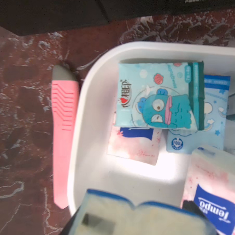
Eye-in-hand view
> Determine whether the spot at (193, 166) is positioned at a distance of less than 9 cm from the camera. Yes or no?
no
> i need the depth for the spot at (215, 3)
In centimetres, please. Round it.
17 cm
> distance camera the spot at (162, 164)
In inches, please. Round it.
8 in
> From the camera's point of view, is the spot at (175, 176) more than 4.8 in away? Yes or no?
yes
